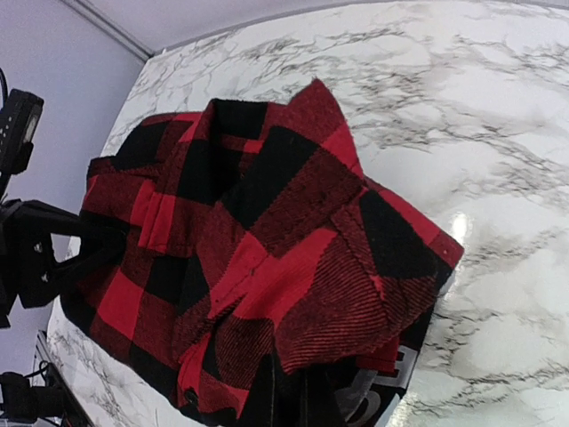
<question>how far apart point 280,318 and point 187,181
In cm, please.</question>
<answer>About 12.1 cm, straight-line.</answer>
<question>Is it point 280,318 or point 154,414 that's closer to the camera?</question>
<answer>Pretty sure it's point 280,318.</answer>
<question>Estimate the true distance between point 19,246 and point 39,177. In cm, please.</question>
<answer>Around 50.7 cm, point to point.</answer>
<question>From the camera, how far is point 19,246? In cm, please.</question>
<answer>The camera is 14.8 cm from point 19,246.</answer>
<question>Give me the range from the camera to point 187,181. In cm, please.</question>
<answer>Point 187,181 sits about 18.7 cm away.</answer>
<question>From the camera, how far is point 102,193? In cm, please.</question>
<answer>19.5 cm.</answer>
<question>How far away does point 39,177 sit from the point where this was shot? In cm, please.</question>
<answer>Roughly 51.3 cm from the viewpoint.</answer>
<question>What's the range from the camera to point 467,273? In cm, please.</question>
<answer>It's 19.5 cm away.</answer>
